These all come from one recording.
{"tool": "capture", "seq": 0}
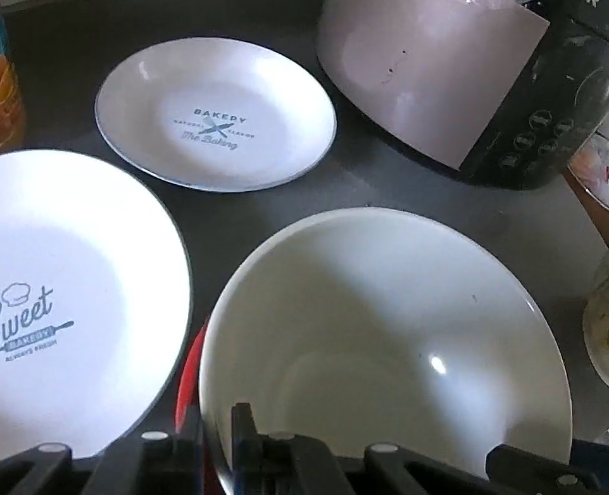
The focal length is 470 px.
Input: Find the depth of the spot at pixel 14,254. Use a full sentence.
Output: From the viewpoint of this photo, the spot at pixel 14,254 is 10.0in away.
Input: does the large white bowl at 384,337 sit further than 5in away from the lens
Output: Yep.
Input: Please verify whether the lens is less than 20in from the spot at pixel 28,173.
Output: Yep.
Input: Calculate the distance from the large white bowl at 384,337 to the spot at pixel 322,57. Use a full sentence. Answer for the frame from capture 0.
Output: A string stretched from the large white bowl at 384,337 to the spot at pixel 322,57 would measure 11.0in.
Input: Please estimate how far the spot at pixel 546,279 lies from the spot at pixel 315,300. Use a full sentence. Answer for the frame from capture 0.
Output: Measured point to point, the spot at pixel 546,279 and the spot at pixel 315,300 are 10.3in apart.
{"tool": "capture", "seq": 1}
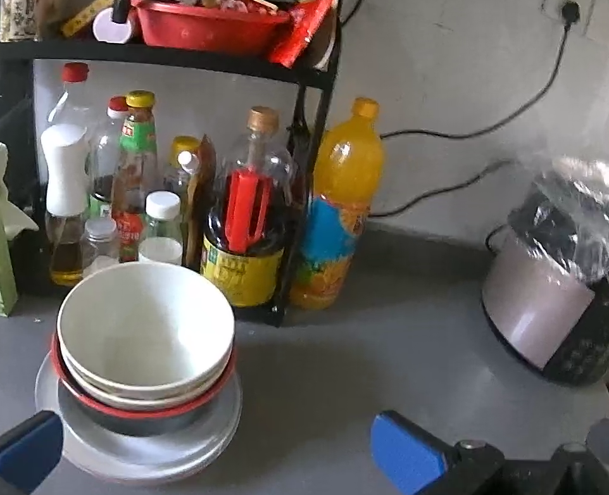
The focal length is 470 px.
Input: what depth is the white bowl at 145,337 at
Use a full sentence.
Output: The camera is separated from the white bowl at 145,337 by 17.3in.
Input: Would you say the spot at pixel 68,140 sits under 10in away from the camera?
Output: Nope.
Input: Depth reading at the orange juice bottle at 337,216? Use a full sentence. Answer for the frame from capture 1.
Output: The range from the camera to the orange juice bottle at 337,216 is 22.3in.
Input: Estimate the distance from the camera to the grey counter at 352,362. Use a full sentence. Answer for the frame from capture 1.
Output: In camera coordinates, the grey counter at 352,362 has a depth of 23.4in.
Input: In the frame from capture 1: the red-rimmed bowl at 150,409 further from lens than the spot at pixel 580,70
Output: Nope.
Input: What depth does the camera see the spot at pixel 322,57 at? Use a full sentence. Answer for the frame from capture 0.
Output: In camera coordinates, the spot at pixel 322,57 has a depth of 15.6in.
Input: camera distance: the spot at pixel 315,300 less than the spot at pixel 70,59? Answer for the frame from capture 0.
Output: Yep.
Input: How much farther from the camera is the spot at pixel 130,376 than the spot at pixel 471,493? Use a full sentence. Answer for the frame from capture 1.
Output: The difference in camera distance, the spot at pixel 130,376 minus the spot at pixel 471,493, is 13.4in.
